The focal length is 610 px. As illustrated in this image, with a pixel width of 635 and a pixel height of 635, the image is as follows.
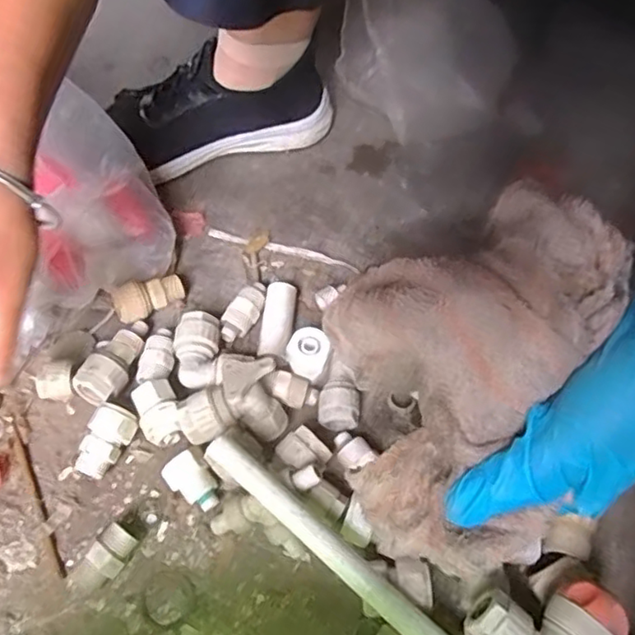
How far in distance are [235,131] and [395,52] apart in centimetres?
15.9

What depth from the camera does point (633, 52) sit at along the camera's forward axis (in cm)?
62.4

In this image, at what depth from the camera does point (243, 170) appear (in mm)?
552

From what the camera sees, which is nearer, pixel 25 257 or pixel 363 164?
pixel 25 257

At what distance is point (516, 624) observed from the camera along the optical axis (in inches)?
12.44

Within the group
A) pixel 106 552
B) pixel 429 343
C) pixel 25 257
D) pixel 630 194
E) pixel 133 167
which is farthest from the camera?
pixel 630 194

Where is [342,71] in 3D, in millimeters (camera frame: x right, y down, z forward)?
(23, -236, 591)

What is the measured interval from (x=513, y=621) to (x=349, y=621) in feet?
0.32

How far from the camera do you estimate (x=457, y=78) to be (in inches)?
21.66

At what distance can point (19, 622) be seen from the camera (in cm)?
35.0

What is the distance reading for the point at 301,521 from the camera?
0.34m

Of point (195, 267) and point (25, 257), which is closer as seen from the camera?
point (25, 257)

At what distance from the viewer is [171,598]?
0.36 metres

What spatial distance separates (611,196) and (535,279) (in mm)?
400

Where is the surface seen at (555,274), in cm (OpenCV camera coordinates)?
(8.5, -1.6, 22.7)

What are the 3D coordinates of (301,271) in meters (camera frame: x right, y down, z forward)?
(-0.014, -0.037, 0.495)

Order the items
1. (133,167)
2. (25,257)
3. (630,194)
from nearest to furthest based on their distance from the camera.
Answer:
(25,257) → (133,167) → (630,194)

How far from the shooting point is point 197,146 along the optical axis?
0.53 meters

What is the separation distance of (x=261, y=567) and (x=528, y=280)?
0.25 meters

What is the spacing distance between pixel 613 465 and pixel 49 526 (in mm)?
328

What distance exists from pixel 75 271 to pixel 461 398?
31.8cm

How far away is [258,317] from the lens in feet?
1.50

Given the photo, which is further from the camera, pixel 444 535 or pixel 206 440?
pixel 206 440
